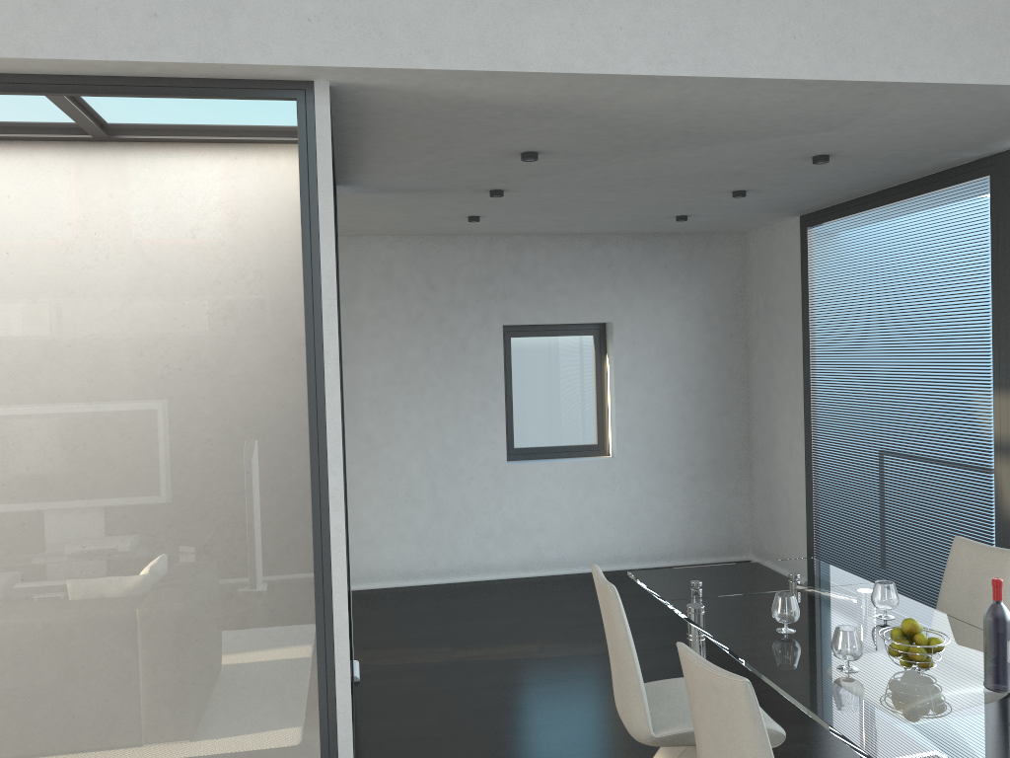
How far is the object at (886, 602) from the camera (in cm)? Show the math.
Edge pixels: (884, 580), (884, 620)
Physical span ≈ 15.0 cm
Span in the image = 620 - 580 = 40 px
Focal length ≈ 870 px
Distance from the camera = focal length · physical span / span in the image = 870 · 15.0 / 40 = 326.2 cm
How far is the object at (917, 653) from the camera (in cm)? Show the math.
Edge pixels: (880, 636), (949, 638)
Physical span ≈ 21.8 cm
Span in the image = √((949 - 880)² + (638 - 636)²) = 69 px
Distance from the camera = focal length · physical span / span in the image = 870 · 21.8 / 69 = 274.9 cm
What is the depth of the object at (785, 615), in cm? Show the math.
Edge pixels: (785, 590), (785, 634)
Physical span ≈ 15.7 cm
Span in the image = 634 - 590 = 44 px
Distance from the camera = focal length · physical span / span in the image = 870 · 15.7 / 44 = 310.4 cm
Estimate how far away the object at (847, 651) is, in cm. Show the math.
Edge pixels: (846, 624), (846, 673)
Physical span ≈ 15.4 cm
Span in the image = 673 - 624 = 49 px
Distance from the camera = focal length · physical span / span in the image = 870 · 15.4 / 49 = 273.4 cm
